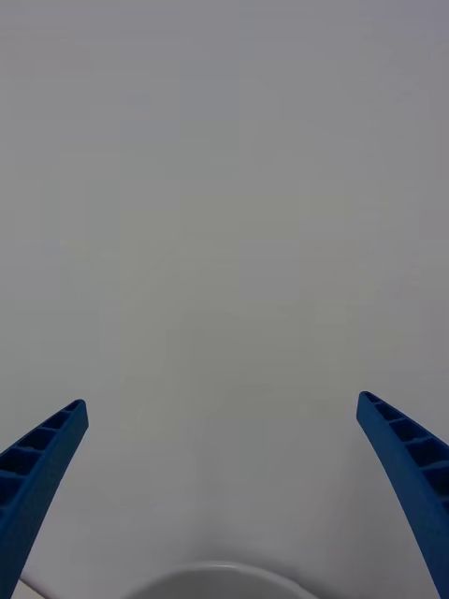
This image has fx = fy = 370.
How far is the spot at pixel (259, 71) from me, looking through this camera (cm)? The spot at pixel (259, 71) lies at roughly 27.9 cm from the camera.
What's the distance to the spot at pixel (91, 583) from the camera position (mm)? The range from the camera to the spot at pixel (91, 583) is 392 mm.
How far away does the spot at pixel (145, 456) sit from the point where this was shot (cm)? Relative to the camera, the spot at pixel (145, 456) sits at a depth of 33.3 cm.
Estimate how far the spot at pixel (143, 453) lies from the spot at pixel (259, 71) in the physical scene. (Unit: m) The 3D distance between the spot at pixel (259, 71) and the spot at pixel (143, 453) comes to 0.334 m.
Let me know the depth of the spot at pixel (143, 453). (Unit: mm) From the lens, the spot at pixel (143, 453) is about 333 mm away.
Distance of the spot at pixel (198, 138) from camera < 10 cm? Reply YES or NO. NO
